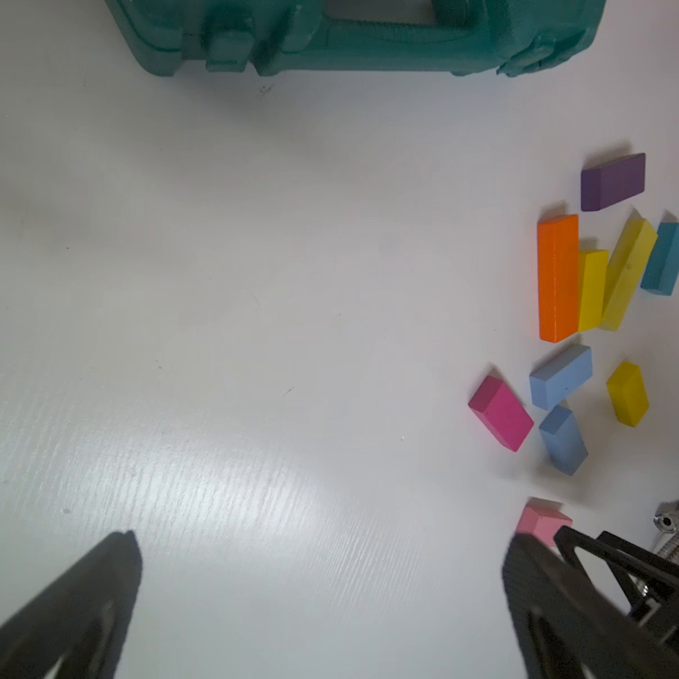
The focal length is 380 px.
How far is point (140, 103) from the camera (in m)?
0.163
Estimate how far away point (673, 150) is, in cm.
34.5
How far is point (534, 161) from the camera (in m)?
0.271
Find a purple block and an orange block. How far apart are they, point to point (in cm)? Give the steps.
Purple block: at (613, 182), depth ≈ 29.4 cm
Orange block: at (557, 284), depth ≈ 28.8 cm
Offset in the image plane ≈ 8.9 cm
Depth offset = 29.4 - 28.8 = 0.6 cm
Straight-line distance = sqrt(offset in the image plane^2 + depth offset^2) = sqrt(8.9^2 + 0.6^2) = 8.9 cm
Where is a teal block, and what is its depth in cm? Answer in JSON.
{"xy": [666, 258], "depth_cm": 35.1}
